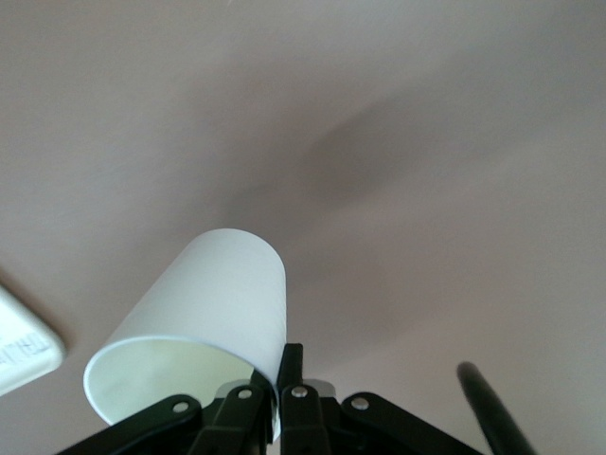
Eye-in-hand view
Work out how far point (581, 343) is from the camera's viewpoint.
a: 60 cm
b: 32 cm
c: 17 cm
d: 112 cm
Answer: b
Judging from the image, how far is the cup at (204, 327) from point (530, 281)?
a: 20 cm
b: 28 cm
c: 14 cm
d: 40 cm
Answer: b
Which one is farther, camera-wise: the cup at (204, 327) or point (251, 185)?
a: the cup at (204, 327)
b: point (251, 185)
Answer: b
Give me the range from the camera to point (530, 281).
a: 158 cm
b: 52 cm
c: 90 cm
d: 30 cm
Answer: d
